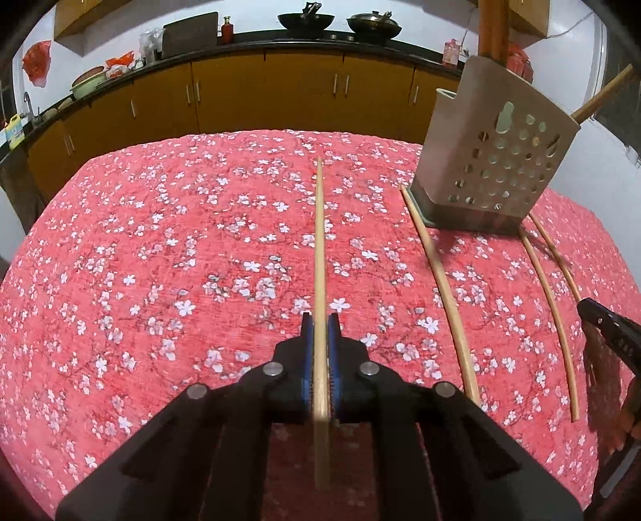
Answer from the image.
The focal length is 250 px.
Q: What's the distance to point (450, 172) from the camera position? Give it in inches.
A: 6 inches
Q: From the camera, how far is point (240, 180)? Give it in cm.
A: 21 centimeters
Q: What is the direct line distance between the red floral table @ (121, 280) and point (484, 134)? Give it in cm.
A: 27 centimeters
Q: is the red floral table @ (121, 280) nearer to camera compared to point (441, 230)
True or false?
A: true
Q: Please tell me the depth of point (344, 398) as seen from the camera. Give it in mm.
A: 63 millimeters
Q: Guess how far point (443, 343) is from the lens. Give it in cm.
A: 13 centimeters
